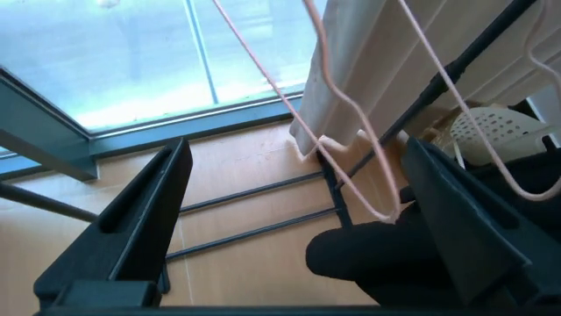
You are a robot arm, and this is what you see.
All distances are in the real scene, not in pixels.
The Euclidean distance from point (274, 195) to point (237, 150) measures 25.6 cm.
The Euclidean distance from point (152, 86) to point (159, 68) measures 11.4 cm.
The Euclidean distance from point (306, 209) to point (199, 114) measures 62.4 cm.
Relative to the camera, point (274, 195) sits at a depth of 118.4 cm.
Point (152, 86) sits 113.2 cm from the camera.
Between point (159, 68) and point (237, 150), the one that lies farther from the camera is point (237, 150).
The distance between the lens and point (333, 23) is 61.3 cm.
